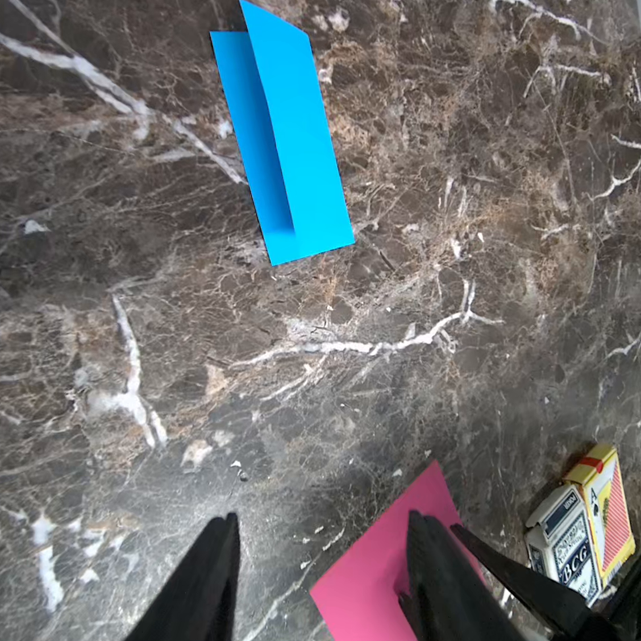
On which side of the blue paper near [264, 57] do the gripper's jaws appear in the photo, left or right?
right
Looking across the image horizontally, which side of the pink paper near [355, 597] are the gripper fingers on?
left
Tell me whether the pink paper near [355, 597] needs to go down or up in the image to reach the blue paper near [264, 57].
up
